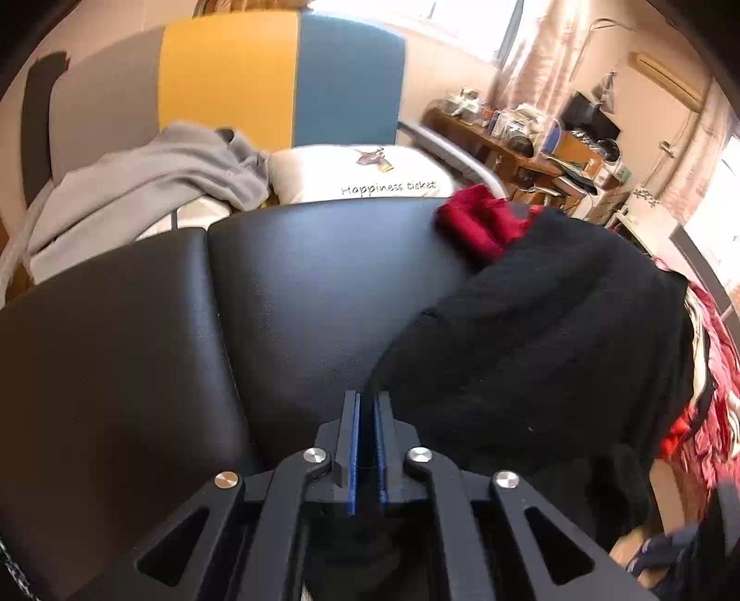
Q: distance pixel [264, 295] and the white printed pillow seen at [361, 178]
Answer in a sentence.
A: The distance separating pixel [264, 295] and the white printed pillow seen at [361, 178] is roughly 0.47 m.
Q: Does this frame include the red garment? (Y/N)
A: Y
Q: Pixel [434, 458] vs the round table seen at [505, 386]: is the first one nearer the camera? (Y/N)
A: I don't see any round table in this image.
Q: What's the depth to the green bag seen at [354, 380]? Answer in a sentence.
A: The camera can't see the green bag from here.
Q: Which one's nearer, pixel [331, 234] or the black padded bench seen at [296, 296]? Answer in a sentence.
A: Checking pixel [331, 234] against the black padded bench seen at [296, 296], the one with less depth is the black padded bench seen at [296, 296].
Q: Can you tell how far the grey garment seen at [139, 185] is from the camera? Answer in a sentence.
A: The camera depth at the grey garment seen at [139, 185] is 0.39 m.
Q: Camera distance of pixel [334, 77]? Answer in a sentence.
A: The z-distance from the camera to pixel [334, 77] is 0.61 m.
